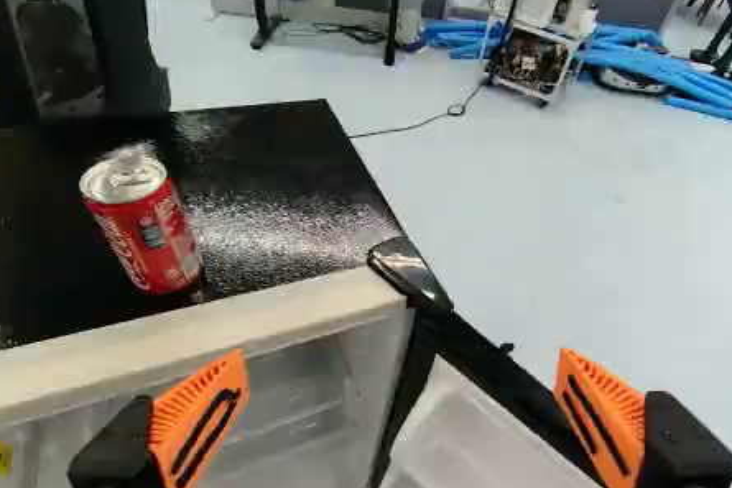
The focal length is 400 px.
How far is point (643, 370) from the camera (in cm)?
133.5
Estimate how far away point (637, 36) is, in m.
3.046
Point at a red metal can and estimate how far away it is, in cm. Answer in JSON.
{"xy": [127, 191], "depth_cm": 27.4}
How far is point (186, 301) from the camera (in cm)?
34.2
